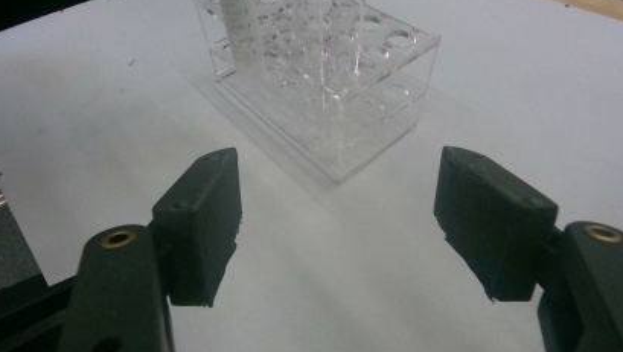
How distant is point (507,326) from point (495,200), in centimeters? 12.2 centimeters
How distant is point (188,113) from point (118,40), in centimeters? 14.6 centimeters
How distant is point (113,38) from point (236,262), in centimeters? 28.5 centimeters
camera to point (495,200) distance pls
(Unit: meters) 0.077 meters
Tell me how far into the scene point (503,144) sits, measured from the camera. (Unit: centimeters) 23.2 centimeters
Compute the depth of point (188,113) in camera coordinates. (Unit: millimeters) 263 millimeters
